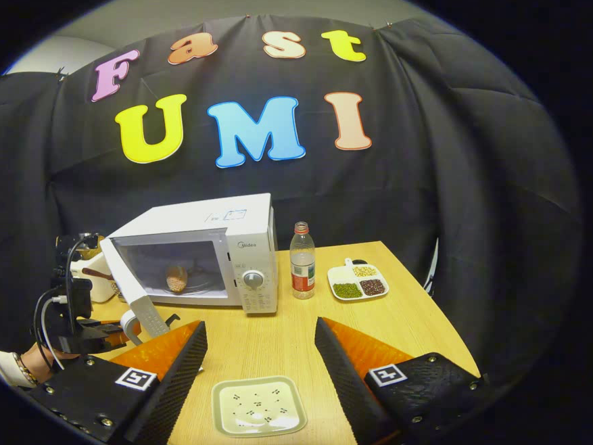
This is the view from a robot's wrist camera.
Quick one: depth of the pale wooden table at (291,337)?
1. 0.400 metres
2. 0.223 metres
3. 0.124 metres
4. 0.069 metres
1
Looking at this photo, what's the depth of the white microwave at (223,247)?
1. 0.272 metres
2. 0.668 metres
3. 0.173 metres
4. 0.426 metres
4
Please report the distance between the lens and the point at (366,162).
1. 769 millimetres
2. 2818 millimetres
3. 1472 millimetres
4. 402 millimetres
1
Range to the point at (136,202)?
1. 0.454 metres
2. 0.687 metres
2
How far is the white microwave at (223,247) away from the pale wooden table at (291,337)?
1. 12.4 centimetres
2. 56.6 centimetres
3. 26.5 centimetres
3
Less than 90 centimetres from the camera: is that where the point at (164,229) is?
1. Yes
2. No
1
